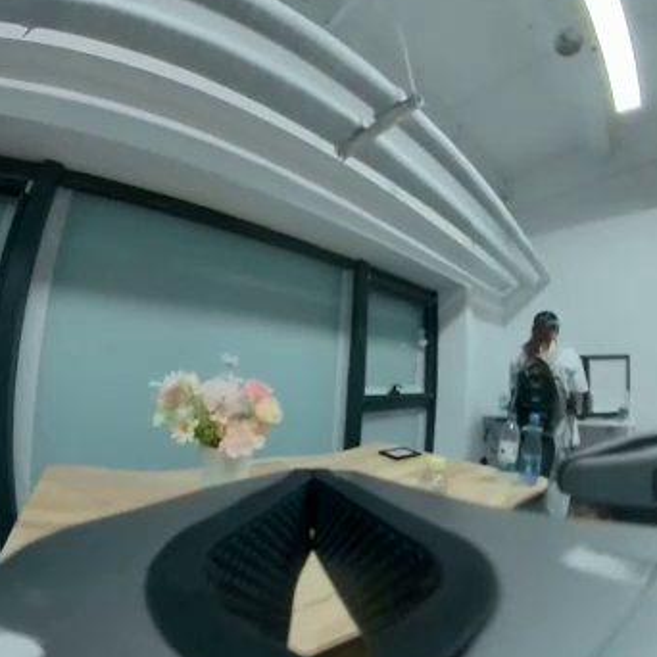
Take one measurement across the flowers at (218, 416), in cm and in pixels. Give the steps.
Actual span ~ 10.3 cm
Endpoints: (218, 375), (218, 450)
Span in the image = 450 - 375 = 75 px
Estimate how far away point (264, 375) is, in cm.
146.4
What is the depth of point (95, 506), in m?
0.503
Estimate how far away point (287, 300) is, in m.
1.581
